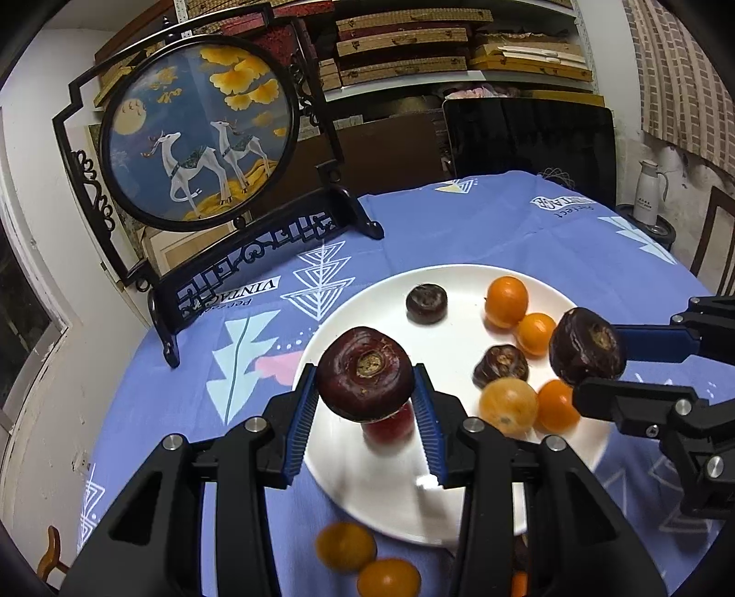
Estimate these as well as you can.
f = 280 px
(1) To push the dark brown fruit at pixel (x=504, y=359) toward the dark chestnut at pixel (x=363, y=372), which side of the dark brown fruit at pixel (x=504, y=359) does my hand go on, right or left, from the camera's view?
Solution: right
(2) Rotate the picture so its right edge becomes the top. Is the dark chestnut now below or above the dark brown fruit at pixel (x=504, y=359)?
Solution: below
(3) Towing the dark brown fruit at pixel (x=504, y=359) and the dark chestnut away from the lens together, is the dark chestnut the trailing one?
Solution: yes
(4) If the dark brown fruit at pixel (x=504, y=359) and the dark chestnut were slid sideways until both sat on one line of sight from the camera, which would be hidden behind the other, the dark chestnut or the dark brown fruit at pixel (x=504, y=359)?
Solution: the dark brown fruit
